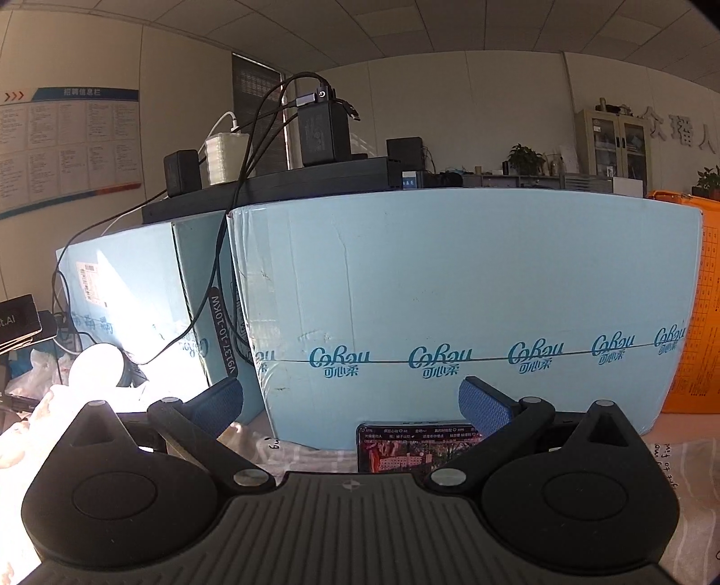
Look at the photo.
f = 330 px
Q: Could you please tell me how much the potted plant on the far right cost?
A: I'm sorry, but the price of the plant can't be determined from the photo.
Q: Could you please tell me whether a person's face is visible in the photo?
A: No, there isn't one visible.
Q: What's the depth of the point at 414,450 in this frame, in metres?
A: 0.30 meters.
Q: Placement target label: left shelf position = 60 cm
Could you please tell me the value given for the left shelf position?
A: The value given for the left shelf position is 60 cm.
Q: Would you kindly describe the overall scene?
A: This is an indoor room with large light blue cardboard boxes standing behind a dark gripper in the foreground. Black devices and cables sit on top of the boxes, and an orange container is at the right edge. In the background there are pale walls, a notice board, a cabinet and some plants.
